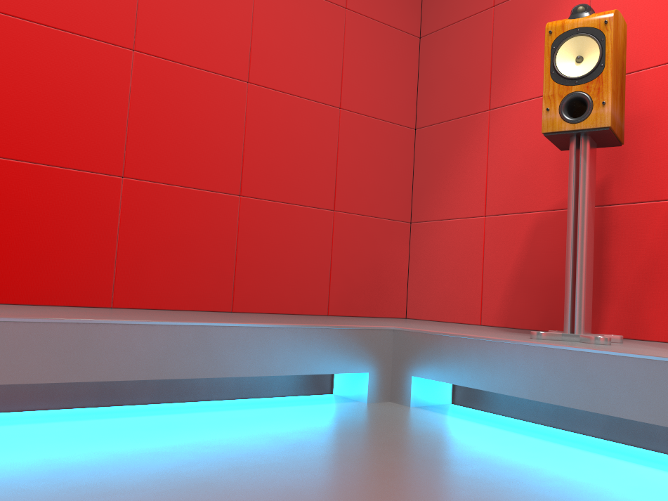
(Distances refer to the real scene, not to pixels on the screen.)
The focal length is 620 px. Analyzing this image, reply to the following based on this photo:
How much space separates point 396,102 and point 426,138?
0.24 m

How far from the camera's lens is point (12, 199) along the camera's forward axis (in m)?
2.17

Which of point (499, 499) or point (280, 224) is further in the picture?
point (280, 224)

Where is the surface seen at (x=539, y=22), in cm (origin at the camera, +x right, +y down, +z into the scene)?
(90, -100, 271)

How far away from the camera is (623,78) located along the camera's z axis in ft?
6.59

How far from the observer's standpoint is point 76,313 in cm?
186

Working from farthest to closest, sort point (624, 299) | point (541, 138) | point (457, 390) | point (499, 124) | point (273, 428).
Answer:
point (499, 124) > point (541, 138) > point (624, 299) > point (457, 390) > point (273, 428)

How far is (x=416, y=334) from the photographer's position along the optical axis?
2.03 meters

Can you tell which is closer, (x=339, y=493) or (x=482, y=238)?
(x=339, y=493)

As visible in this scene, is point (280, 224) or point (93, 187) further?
point (280, 224)

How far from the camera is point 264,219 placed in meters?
2.75

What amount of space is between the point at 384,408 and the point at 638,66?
5.20ft

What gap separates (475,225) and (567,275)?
101 centimetres

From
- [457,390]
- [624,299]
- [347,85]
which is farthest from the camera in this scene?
[347,85]

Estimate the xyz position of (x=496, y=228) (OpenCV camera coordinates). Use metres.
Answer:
(0.73, -0.10, 2.80)

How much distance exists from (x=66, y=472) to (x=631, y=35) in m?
2.37

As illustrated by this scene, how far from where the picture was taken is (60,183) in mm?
2261

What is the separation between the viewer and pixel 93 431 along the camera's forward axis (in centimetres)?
145

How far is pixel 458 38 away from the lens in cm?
311

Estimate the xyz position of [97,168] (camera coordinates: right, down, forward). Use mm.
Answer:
(-883, -305, 2338)

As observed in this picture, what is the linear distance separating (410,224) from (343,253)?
0.48 meters

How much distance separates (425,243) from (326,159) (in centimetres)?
67

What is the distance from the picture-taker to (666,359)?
1380mm
